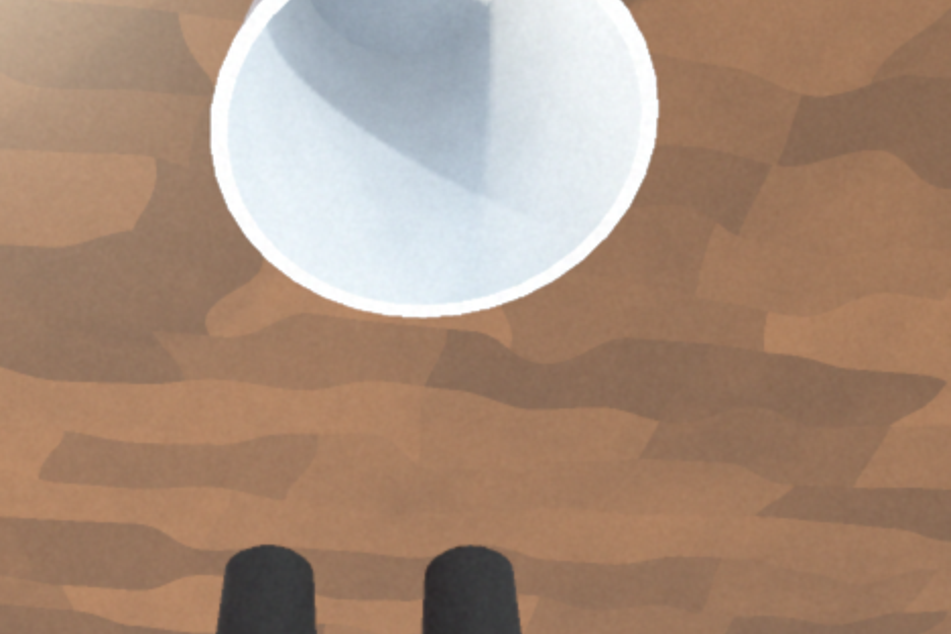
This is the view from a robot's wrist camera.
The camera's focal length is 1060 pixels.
- end effector approach distance the cup: 196mm
- end effector approach distance pixel <135, 68>: 218mm
- end effector approach distance pixel <342, 141>: 169mm
- end effector approach distance pixel <352, 220>: 141mm
- pixel <342, 141> sideways distance from gripper: 8mm left
- the cup left-right relation to gripper: right
- left/right shift for pixel <135, 68>: 70mm left
